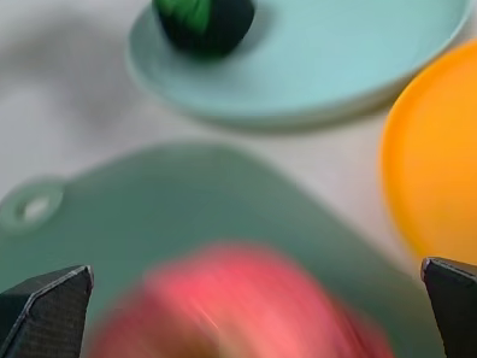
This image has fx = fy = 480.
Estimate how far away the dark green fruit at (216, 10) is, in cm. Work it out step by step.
True size ≈ 5.8 cm
Edge pixels: (155, 10), (254, 10)
Size in pixels = 254 - 155 = 99 px
Distance from the camera = focal length · true size / size in pixels = 480 · 5.8 / 99 = 28.1 cm
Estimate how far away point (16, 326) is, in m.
0.069
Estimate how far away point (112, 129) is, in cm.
27.9
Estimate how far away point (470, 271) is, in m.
0.085
